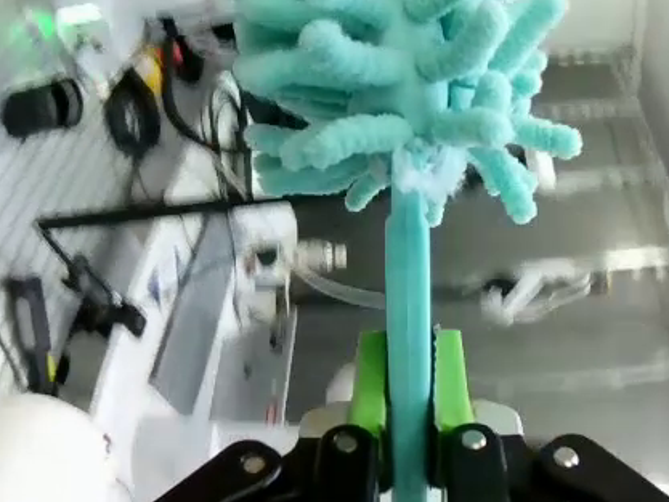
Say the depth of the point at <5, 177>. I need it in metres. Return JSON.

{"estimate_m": 0.75}

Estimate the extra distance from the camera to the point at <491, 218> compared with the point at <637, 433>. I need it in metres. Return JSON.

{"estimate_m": 0.84}

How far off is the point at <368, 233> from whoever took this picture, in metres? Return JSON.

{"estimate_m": 3.26}

